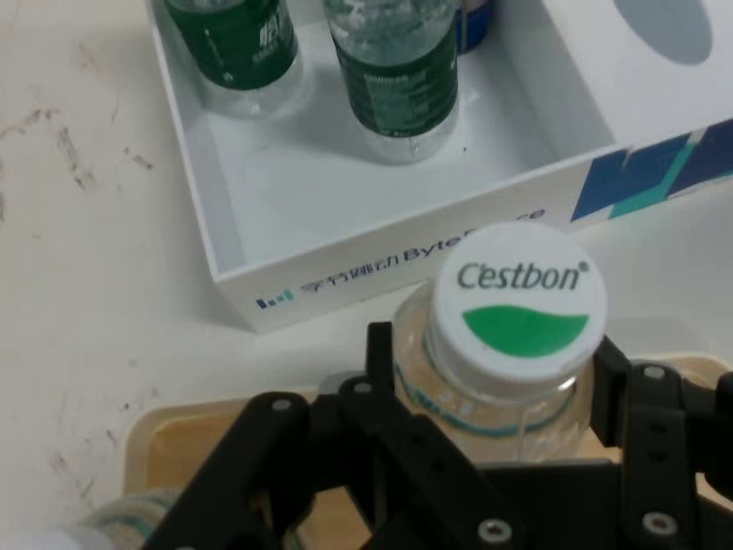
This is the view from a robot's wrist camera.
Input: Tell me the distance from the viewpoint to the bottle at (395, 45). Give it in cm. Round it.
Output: I'd say 31cm.
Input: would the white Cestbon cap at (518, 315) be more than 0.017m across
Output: yes
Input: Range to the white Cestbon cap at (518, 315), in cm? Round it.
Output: Around 14cm.
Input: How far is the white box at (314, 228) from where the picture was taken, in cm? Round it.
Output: 39cm from the camera.
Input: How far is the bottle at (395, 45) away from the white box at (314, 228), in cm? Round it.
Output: My estimate is 12cm.
